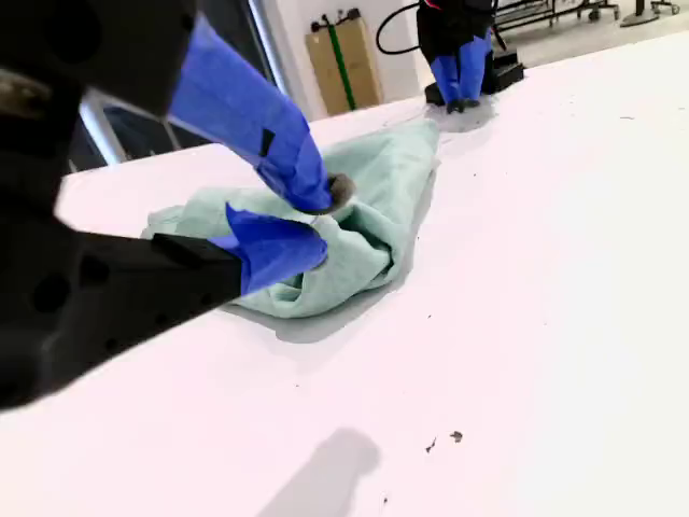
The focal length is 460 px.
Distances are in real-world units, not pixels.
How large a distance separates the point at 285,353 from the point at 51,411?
91 mm

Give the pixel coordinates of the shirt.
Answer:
(377,206)

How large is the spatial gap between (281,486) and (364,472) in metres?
0.02

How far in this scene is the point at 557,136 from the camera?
0.30 m

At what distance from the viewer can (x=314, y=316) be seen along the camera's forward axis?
0.608ft

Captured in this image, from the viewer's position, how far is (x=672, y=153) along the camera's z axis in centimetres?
23.1

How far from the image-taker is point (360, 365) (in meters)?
0.15

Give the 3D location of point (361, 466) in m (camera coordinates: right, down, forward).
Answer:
(-0.002, 0.059, 0.116)

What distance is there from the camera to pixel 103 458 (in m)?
0.14

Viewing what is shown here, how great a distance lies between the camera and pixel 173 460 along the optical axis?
136mm

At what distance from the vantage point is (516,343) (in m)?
0.14

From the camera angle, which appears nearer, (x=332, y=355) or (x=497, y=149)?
(x=332, y=355)

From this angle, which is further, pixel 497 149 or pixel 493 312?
pixel 497 149

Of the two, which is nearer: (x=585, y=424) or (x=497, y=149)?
(x=585, y=424)

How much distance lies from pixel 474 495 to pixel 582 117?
297 mm

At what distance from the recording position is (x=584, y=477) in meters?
0.10

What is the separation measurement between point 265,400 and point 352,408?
31 millimetres

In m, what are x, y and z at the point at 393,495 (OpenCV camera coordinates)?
(0.006, 0.062, 0.107)
